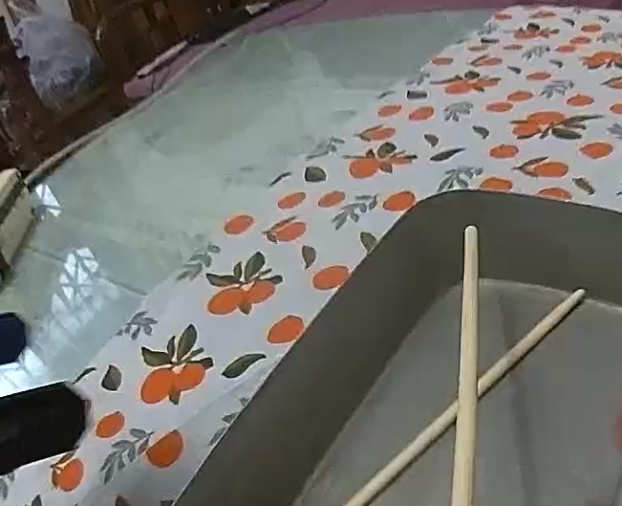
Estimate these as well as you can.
please estimate depth for point 92,11
(Unit: millimeters) Return JSON.
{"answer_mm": 1782}

Which of point 123,319 and point 581,60 is at the front, depth-wise? Return JSON.
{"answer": "point 123,319"}

does the camera sit more than 300 millimeters from point 366,468
Return JSON.
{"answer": false}

depth from camera for point 464,115
(Unit: millimeters) Return JSON.
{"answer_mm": 444}

I'm trying to tell which is farther from the camera, point 26,372 or point 438,298. Return JSON.
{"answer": "point 26,372"}

Can you measure point 26,372 to point 92,11? (Unit: millimeters) Return JSON.
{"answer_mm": 1726}

What's the 3D distance point 438,298 to point 123,319? (Unit: millimeters) Return JSON.
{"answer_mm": 233}

Give an estimate of the distance between point 366,468 and point 581,60. (Unit: millimeters) Return JSON.
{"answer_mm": 422}

